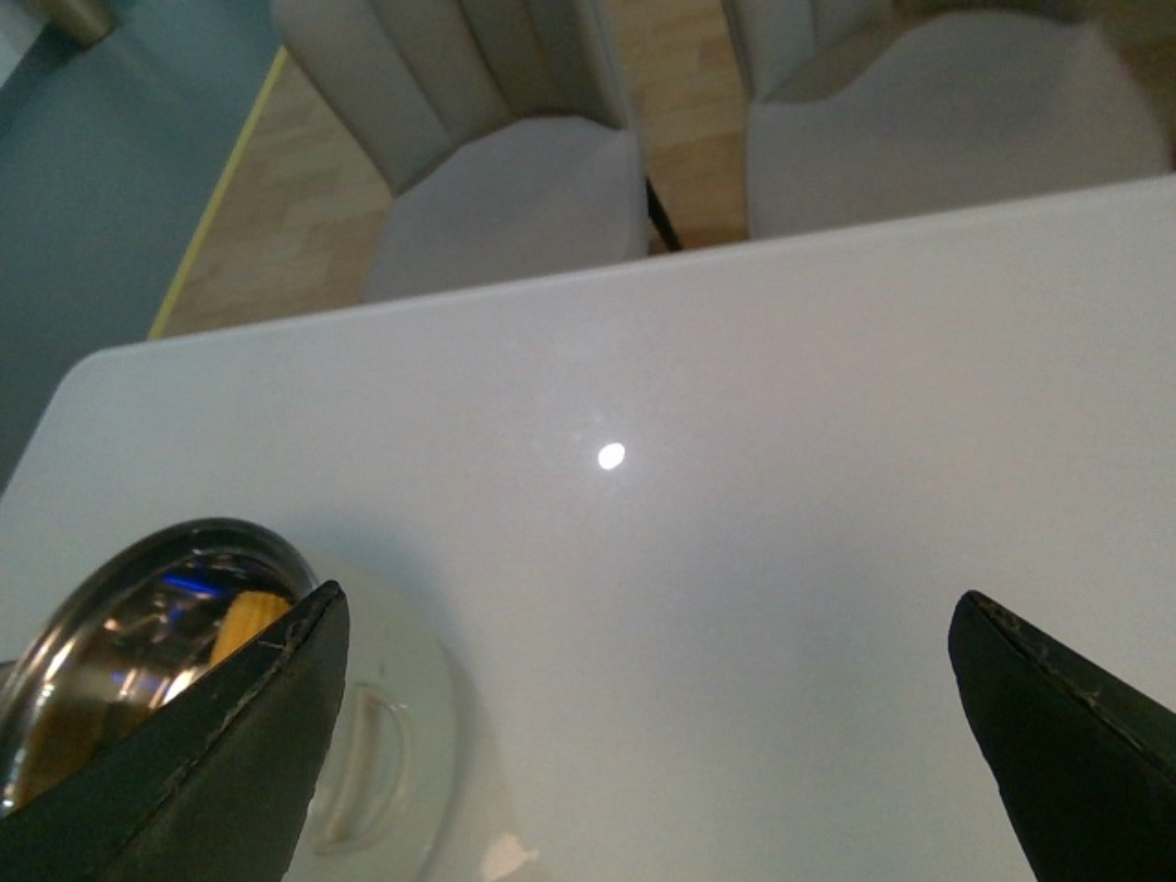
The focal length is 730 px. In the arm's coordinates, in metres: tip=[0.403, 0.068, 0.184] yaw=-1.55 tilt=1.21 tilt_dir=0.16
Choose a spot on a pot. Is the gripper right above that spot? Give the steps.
Pot: at (186, 601)
Going straight down, the gripper lands: below the picture
Offset right in the picture: about -0.345 m
Offset up in the picture: about 0.155 m
Picture right, in the arm's axes = (cos(yaw), sin(yaw)) = (cos(-1.55), sin(-1.55)) = (0.021, -1.000)
Picture up, in the arm's axes = (-sin(yaw), cos(yaw)) = (1.000, 0.021)
Move = offset right * picture right + offset up * picture up = -0.345 * (0.021, -1.000) + 0.155 * (1.000, 0.021) = (0.148, 0.348) m
New position = tip + move = (0.403, 0.068) + (0.148, 0.348) = (0.551, 0.416) m
Distance to move = sqrt(0.148^2 + 0.348^2) = 0.378 m
Lined up (within 0.02 m)? 0.378 >= 0.02, so no
